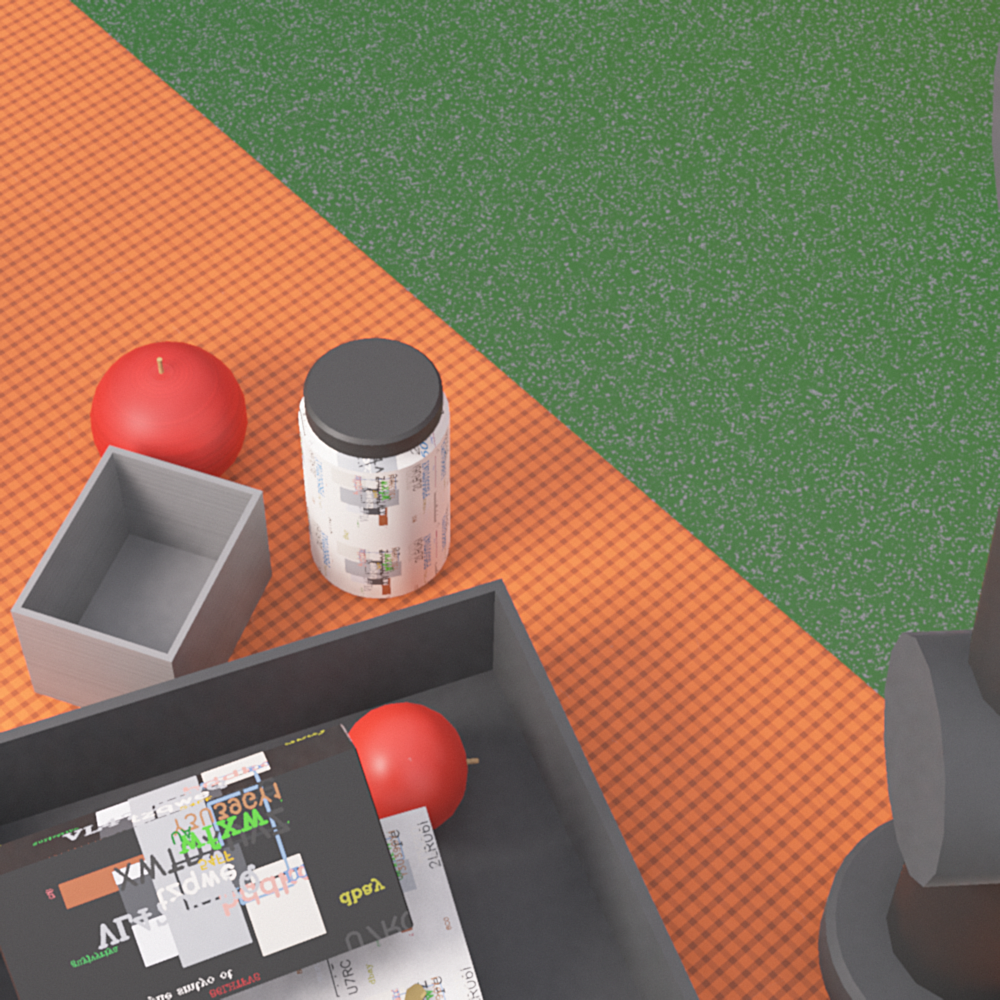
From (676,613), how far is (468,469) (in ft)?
0.479

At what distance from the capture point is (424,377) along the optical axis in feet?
3.494

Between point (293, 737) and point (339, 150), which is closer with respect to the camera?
point (293, 737)

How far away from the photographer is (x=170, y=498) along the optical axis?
112.5 centimetres

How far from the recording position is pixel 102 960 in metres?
0.910

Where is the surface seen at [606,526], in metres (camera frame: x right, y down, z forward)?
(0.058, 0.014, 1.179)

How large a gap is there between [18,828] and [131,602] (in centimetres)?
14.0

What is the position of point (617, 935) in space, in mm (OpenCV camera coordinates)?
(55, 205, 1021)

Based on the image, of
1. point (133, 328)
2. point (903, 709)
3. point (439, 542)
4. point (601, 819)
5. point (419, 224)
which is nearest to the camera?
point (903, 709)

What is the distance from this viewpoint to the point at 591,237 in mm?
2497

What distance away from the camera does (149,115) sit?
1.366 meters

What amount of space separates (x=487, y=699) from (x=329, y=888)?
20.2 cm

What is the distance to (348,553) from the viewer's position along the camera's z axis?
1.113 metres

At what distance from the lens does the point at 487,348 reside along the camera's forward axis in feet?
7.849

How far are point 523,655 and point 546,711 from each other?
0.031m

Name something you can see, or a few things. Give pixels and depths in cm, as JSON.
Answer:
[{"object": "bin", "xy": [143, 580], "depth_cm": 114.8}]

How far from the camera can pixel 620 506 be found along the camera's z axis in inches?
46.73

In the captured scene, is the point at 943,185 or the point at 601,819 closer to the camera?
the point at 601,819
